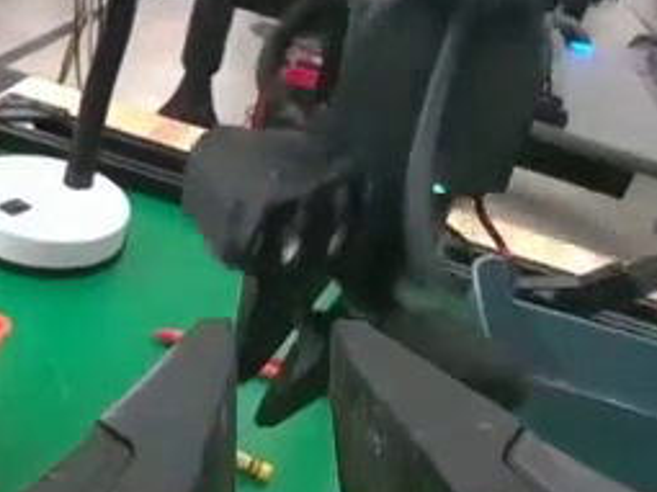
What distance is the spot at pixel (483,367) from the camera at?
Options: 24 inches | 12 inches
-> 12 inches
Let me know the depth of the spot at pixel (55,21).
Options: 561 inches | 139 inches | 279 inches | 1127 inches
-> 139 inches
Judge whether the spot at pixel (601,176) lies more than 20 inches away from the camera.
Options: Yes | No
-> Yes
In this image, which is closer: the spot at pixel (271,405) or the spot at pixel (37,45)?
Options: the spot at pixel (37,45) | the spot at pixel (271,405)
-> the spot at pixel (271,405)
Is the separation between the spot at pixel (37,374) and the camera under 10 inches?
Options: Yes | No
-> No
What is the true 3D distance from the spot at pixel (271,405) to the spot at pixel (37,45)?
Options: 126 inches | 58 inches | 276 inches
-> 126 inches
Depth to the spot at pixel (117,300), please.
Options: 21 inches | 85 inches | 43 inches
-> 21 inches
